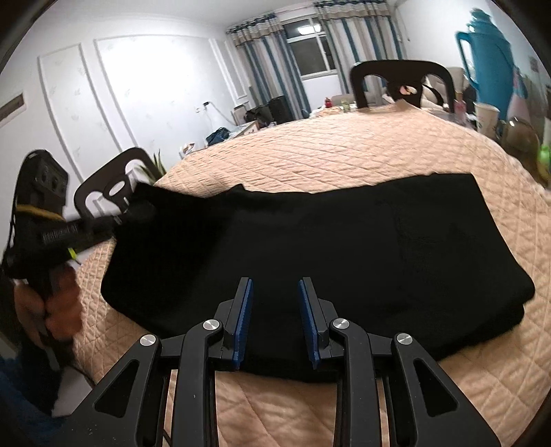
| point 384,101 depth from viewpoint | 235.0 cm |
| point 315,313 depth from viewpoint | 8.6 cm |
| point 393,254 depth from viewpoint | 13.8 cm |
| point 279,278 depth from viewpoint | 16.5 cm |
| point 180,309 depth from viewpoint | 17.3 cm |
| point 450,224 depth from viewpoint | 13.1 cm |
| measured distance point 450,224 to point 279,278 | 15.4 cm |
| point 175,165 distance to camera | 74.1 cm |
